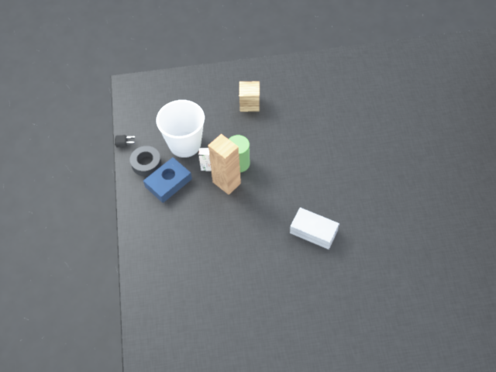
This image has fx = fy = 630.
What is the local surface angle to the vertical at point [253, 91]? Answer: 90 deg
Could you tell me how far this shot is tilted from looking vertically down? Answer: 32 deg
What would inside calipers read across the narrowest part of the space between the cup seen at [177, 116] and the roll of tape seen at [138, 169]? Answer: 2.2 cm
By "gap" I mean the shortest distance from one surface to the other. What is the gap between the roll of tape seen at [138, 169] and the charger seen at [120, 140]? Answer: 2.2 cm
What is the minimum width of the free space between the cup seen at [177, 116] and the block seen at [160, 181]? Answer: 1.4 cm
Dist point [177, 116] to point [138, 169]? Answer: 12.9 cm
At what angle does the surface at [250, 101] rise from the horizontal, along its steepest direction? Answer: 90 deg
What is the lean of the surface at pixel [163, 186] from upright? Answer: 90 deg
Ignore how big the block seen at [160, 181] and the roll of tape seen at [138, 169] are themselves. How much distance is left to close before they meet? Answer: 1.0 cm
